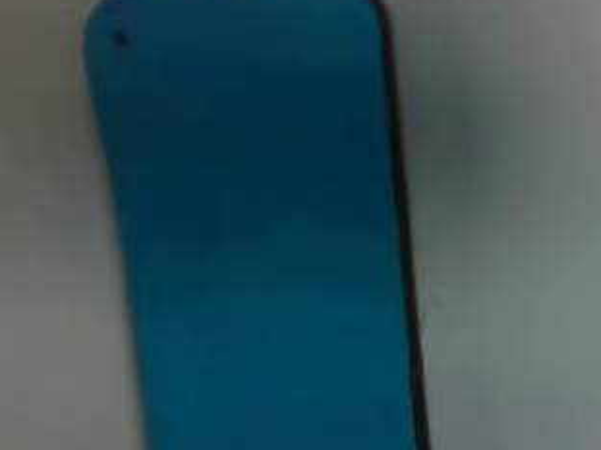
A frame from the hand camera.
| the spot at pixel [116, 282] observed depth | 22.6cm |
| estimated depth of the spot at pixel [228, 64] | 20.7cm |
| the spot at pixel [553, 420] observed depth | 21.1cm |
